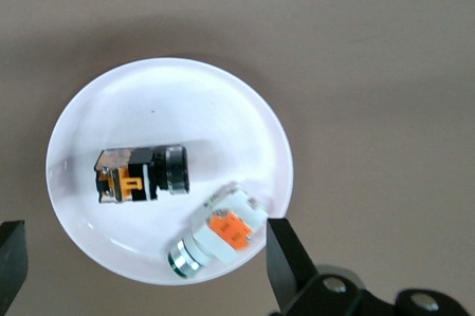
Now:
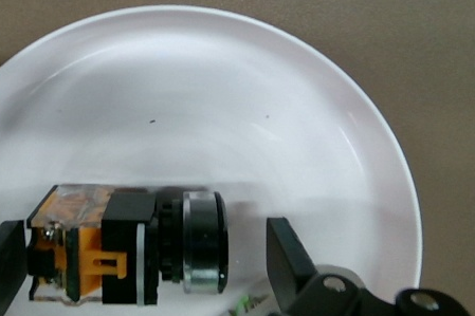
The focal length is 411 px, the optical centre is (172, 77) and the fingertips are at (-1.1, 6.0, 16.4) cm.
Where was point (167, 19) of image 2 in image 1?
[155, 62]
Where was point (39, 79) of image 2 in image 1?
[92, 98]
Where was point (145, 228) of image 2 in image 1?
[147, 166]
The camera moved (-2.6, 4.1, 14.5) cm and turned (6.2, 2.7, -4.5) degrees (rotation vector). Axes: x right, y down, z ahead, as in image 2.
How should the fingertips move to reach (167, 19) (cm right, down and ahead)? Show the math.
In image 1: (155, 62)
Lens distortion: small
Without the rotation = (155, 62) rotated by (-6.2, -2.7, 4.5) degrees = (135, 104)
Parallax in y = 104 - 19 = 85 px
Pixels from centre = 104 - 77 = 27 px
Depth = (focal length * move down - pixels from centre * move ahead) / parallax = (411 * 4.1 - 27 * 14.5) / 85 = (1685.1 - 391.5) / 85 = 1293.6 / 85 = 15.2 cm
Right of the camera = (x - centre x) * depth / focal length = (167 - 172) * 15.2 / 411 = -0.2 cm
Down from the camera = (y - centre y) * depth / focal length = (19 - 77) * 15.2 / 411 = -2.1 cm
From the fingertips = (right, down, depth) - fingertips = (-0.2, -2.1, 15.2) - (-1.1, 6.0, 16.4) = (0.9, -8.1, -1.2) cm
Between the fingers? no
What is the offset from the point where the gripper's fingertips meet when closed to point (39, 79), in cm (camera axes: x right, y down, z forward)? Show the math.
In image 1: (92, 98)
Lens distortion: small
Without the rotation = (92, 98) rotated by (-6.2, -2.7, 4.5) degrees = (68, 136)
Parallax in y = 136 - 79 = 57 px
Pixels from centre = 136 - 77 = 59 px
Depth = (focal length * move down - pixels from centre * move ahead) / parallax = (411 * 4.1 - 59 * 14.5) / 57 = (1685.1 - 855.5) / 57 = 829.6 / 57 = 14.6 cm
Right of the camera = (x - centre x) * depth / focal length = (39 - 172) * 14.6 / 411 = -4.7 cm
Down from the camera = (y - centre y) * depth / focal length = (79 - 77) * 14.6 / 411 = 0.1 cm
From the fingertips = (right, down, depth) - fingertips = (-4.7, 0.1, 14.6) - (-1.1, 6.0, 16.4) = (-3.6, -5.9, -1.8) cm
Between the fingers? no
